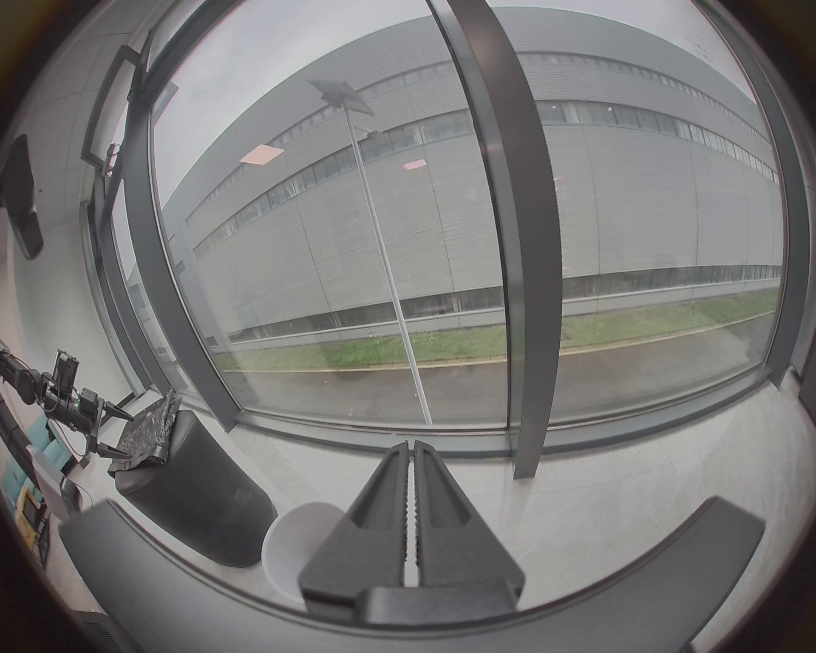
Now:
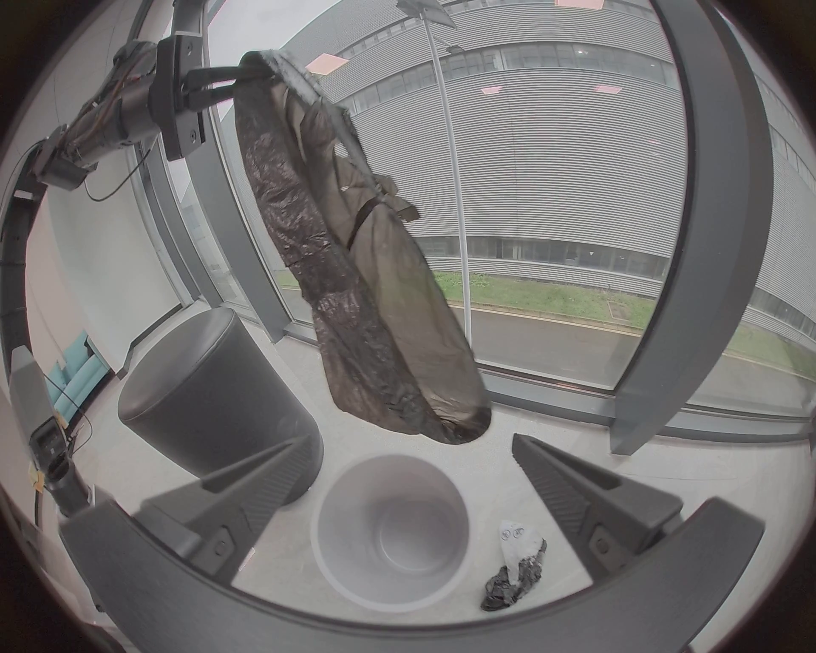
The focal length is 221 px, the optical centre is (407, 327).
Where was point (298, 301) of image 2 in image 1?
[242, 387]
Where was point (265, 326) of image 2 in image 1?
[217, 416]
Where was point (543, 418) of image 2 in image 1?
[451, 462]
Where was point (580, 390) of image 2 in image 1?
[481, 433]
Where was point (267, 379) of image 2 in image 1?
[224, 462]
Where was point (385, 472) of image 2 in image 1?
[313, 518]
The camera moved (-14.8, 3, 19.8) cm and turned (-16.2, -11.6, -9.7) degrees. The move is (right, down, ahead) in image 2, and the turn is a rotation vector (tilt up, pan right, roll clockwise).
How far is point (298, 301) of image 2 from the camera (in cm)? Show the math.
In image 1: (242, 387)
Lens distortion: too large to triangulate
Estimated depth ≈ 103.8 cm
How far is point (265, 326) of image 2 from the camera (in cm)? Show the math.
In image 1: (217, 416)
Lens distortion: too large to triangulate
Estimated depth ≈ 103.0 cm
